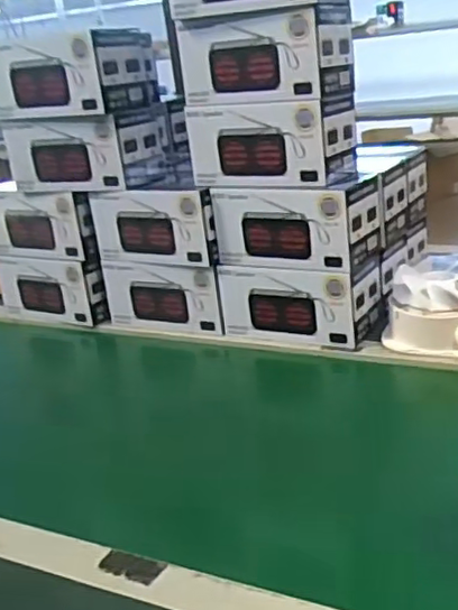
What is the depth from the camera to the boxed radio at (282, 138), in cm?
88.7
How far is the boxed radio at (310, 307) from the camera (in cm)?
93.4
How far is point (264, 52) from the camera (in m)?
0.816
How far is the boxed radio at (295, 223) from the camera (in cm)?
90.1
